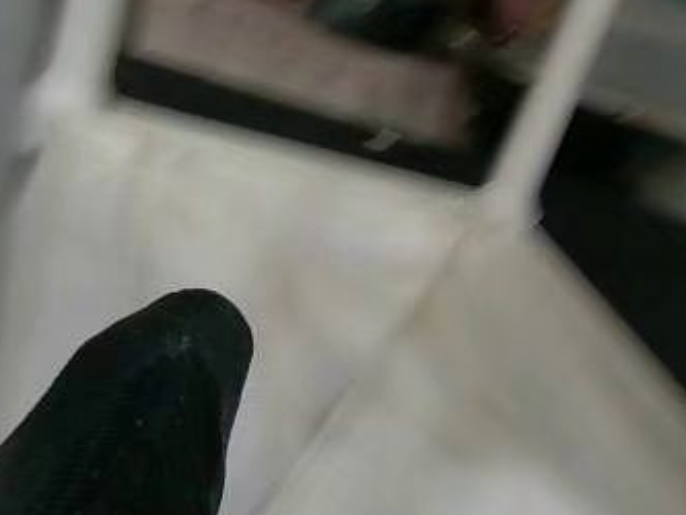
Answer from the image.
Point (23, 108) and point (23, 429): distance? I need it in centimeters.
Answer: Straight line: 47.8 centimeters.
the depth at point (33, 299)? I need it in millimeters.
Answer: Maybe 352 millimeters.
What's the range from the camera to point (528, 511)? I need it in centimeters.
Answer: Approximately 33.9 centimeters.
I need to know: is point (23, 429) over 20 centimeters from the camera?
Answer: No
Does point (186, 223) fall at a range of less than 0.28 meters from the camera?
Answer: No
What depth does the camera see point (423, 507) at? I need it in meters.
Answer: The depth is 0.326 meters.
